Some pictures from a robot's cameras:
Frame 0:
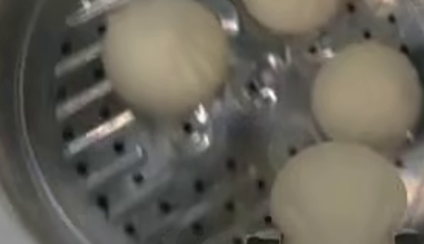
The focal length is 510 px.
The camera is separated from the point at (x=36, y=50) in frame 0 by 330mm.
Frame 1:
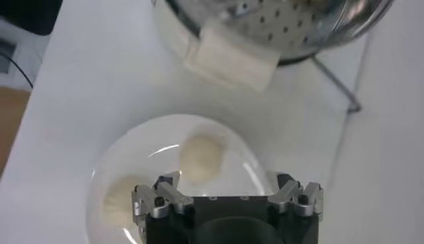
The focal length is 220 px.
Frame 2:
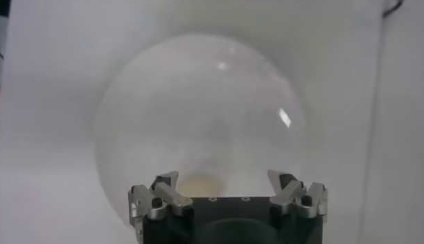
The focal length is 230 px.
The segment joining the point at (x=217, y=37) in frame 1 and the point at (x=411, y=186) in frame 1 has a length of 651mm.
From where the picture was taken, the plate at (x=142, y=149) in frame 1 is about 373mm away.
